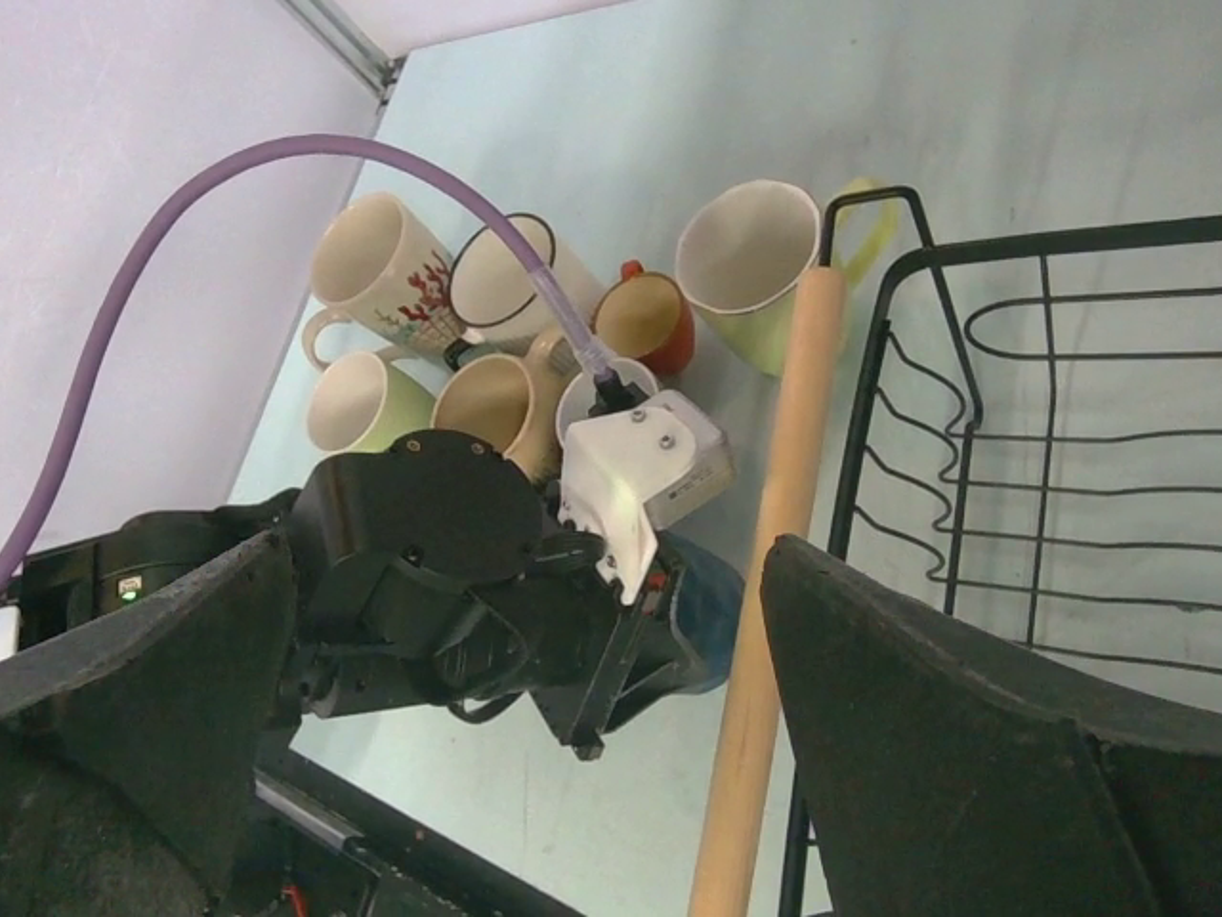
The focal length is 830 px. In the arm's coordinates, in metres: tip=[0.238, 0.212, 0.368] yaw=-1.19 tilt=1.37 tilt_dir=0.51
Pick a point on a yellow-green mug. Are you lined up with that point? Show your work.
Yellow-green mug: at (749, 243)
Going straight down, the gripper lands at: (909, 737)
Offset right in the picture ≈ -0.024 m
Offset up in the picture ≈ 0.270 m
Picture right, in the arm's axes = (cos(yaw), sin(yaw)) = (cos(-1.19), sin(-1.19)) = (0.372, -0.928)
Picture up, in the arm's axes = (-sin(yaw), cos(yaw)) = (0.928, 0.372)
Move = offset right × picture right + offset up × picture up = -0.024 × (0.372, -0.928) + 0.270 × (0.928, 0.372) = (0.242, 0.123) m
Goal = tip + move = (0.238, 0.212) + (0.242, 0.123) = (0.480, 0.335) m
Distance to move = √(0.242² + 0.123²) = 0.271 m
Lined up (within 0.02 m)? 0.271 ≥ 0.02, so no
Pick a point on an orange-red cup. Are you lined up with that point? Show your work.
Orange-red cup: at (642, 314)
Going straight down, the gripper lands at: (909, 737)
Offset right in the picture ≈ -0.111 m
Offset up in the picture ≈ 0.274 m
Picture right, in the arm's axes = (cos(yaw), sin(yaw)) = (cos(-1.19), sin(-1.19)) = (0.372, -0.928)
Picture up, in the arm's axes = (-sin(yaw), cos(yaw)) = (0.928, 0.372)
Move = offset right × picture right + offset up × picture up = -0.111 × (0.372, -0.928) + 0.274 × (0.928, 0.372) = (0.213, 0.205) m
Goal = tip + move = (0.238, 0.212) + (0.213, 0.205) = (0.451, 0.417) m
Distance to move = √(0.213² + 0.205²) = 0.296 m
Lined up (within 0.02 m)? 0.296 ≥ 0.02, so no
